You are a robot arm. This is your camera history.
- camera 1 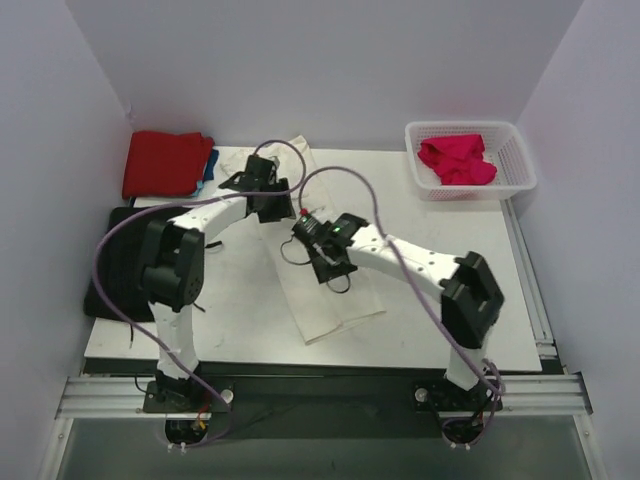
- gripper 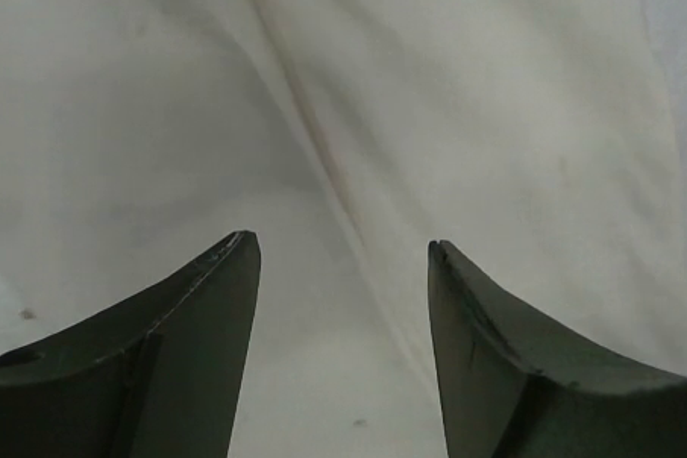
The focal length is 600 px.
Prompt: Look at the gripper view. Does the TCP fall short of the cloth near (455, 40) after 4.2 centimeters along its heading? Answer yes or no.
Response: yes

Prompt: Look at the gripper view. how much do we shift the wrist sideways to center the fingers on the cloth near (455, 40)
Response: right by 3.7 centimeters

